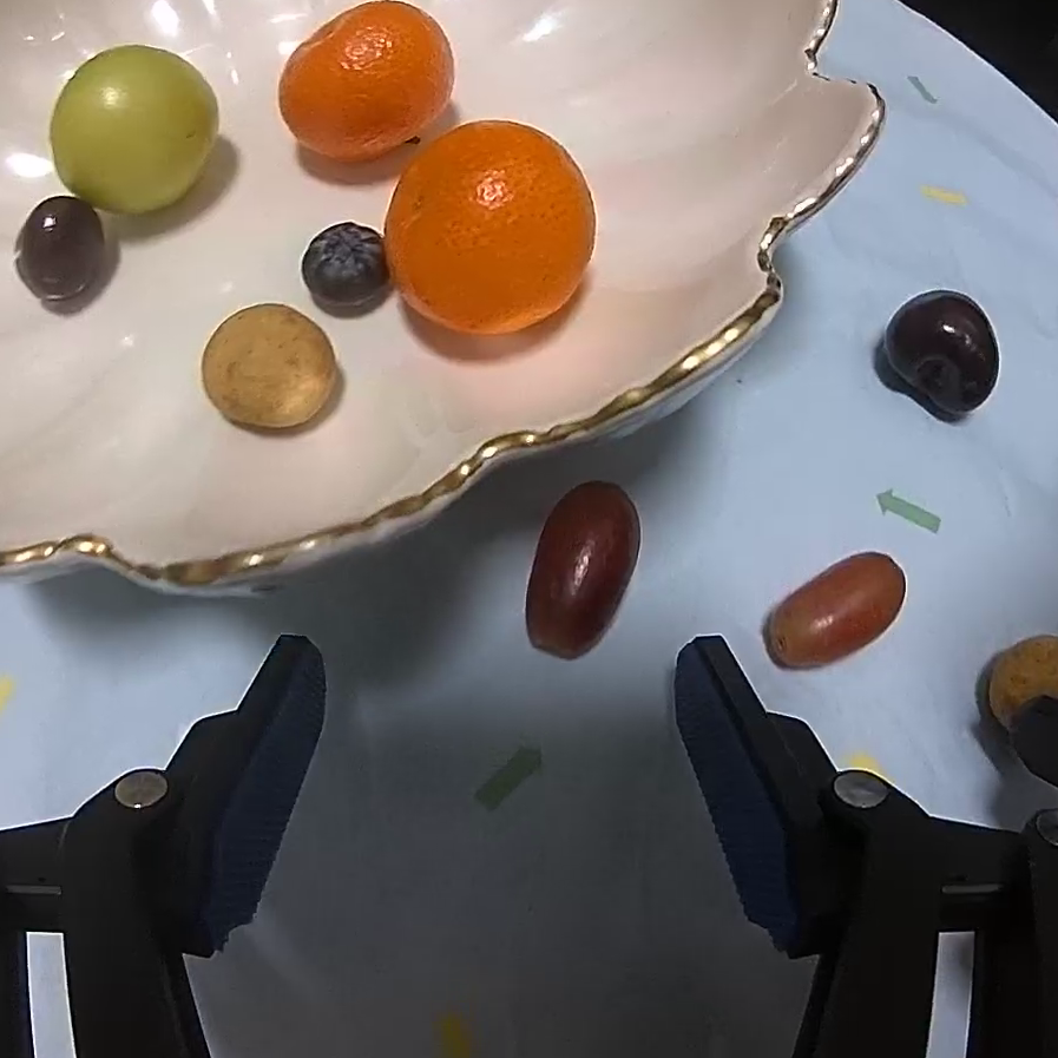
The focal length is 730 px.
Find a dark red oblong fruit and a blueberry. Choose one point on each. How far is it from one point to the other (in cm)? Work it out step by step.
Dark red oblong fruit: pixel (589, 538), depth: about 13.3 cm
Blueberry: pixel (346, 271), depth: about 15.7 cm
Difference across the image: about 7.6 cm
Depth difference = 15.7 - 13.3 = 2.4 cm
Straight-line distance = sqrt(difference across the image^2 + depth difference^2) = sqrt(7.6^2 + 2.4^2) = 8.0 cm
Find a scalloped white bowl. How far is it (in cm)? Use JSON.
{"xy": [609, 17], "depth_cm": 19.6}
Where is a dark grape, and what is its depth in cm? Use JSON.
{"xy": [58, 245], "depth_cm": 15.6}
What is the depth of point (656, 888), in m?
0.116
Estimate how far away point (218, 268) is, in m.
0.176
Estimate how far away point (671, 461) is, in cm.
15.3
